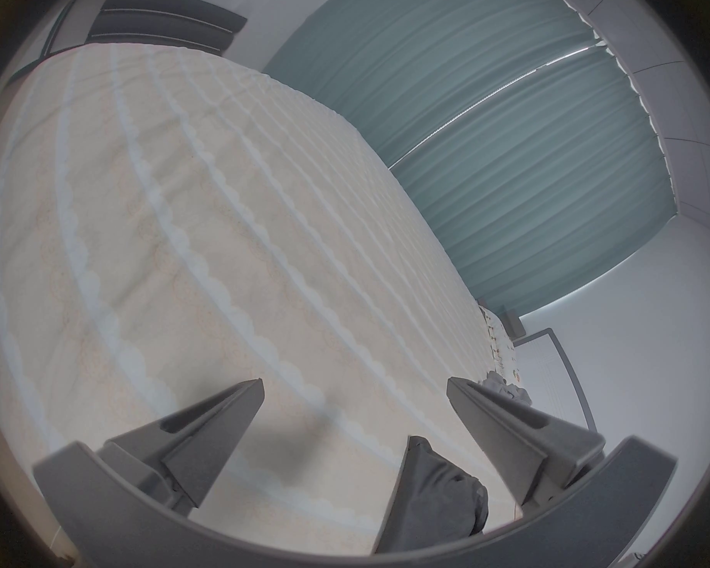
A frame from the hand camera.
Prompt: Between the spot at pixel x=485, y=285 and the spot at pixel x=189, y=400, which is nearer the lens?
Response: spot at pixel x=189, y=400

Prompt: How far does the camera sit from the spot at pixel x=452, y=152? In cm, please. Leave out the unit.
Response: 118.4

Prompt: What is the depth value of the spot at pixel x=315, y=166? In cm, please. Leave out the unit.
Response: 35.6

